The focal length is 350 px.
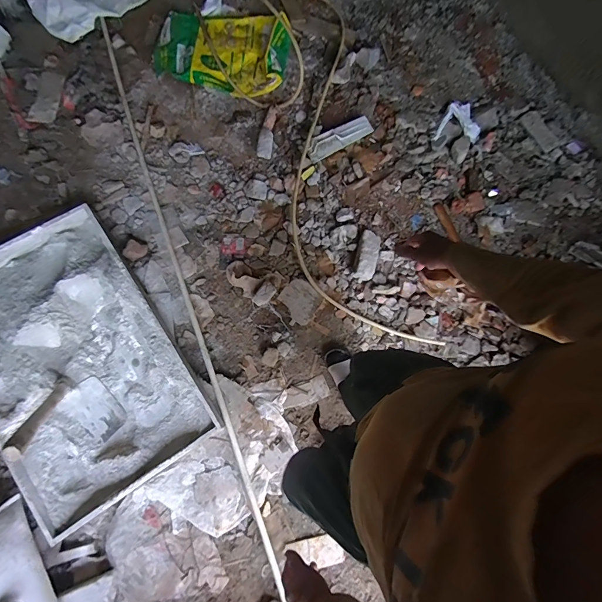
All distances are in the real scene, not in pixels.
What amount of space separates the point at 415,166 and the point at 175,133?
3.486ft

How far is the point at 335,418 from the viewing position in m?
1.291

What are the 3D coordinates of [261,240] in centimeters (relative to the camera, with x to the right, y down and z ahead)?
(-15.7, -24.4, 142.4)

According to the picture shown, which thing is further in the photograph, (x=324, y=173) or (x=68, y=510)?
(x=324, y=173)

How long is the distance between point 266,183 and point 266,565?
1403 mm

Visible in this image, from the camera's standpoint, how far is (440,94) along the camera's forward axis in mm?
1590

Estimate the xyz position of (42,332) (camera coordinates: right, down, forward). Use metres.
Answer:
(-0.871, 0.108, 1.195)

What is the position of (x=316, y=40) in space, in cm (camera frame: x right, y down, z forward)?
(7.3, -122.1, 165.9)

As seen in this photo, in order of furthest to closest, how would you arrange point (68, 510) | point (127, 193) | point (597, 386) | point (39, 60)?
point (39, 60) > point (127, 193) > point (68, 510) > point (597, 386)

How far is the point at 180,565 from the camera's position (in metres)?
1.143

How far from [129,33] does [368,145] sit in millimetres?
1249

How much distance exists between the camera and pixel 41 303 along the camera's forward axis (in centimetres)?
120.2

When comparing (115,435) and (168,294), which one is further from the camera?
(168,294)

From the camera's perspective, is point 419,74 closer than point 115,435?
No

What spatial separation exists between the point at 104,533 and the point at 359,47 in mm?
2177

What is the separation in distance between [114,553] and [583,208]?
217.6 centimetres

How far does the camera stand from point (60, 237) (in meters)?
1.327

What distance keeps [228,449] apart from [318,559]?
0.457 meters

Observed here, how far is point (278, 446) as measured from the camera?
1254mm

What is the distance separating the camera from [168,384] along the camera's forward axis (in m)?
1.229

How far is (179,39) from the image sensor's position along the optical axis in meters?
1.576

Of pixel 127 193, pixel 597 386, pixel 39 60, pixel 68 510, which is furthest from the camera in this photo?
pixel 39 60

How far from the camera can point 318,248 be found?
141.4cm
